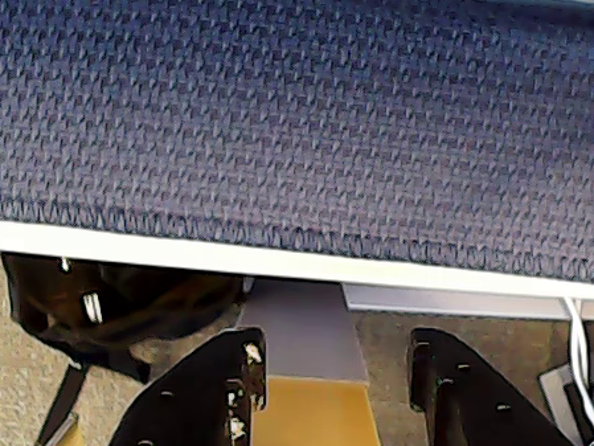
From this vantage point, how far off is point (115, 84)? (Unit: centimeters)
I'd estimate 25.7 cm.
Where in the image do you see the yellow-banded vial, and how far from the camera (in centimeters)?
I can't spot any yellow-banded vial.
Using depth, how far is point (9, 139) from point (33, 191)? (Unit: centimeters)
Approximately 1.7 cm.
Along the viewing direction, how far away is the blue fabric partition at (273, 93)? (Unit: centimeters)
It's 25.6 cm away.
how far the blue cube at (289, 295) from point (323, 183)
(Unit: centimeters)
This image doesn't seem to have a blue cube in it.
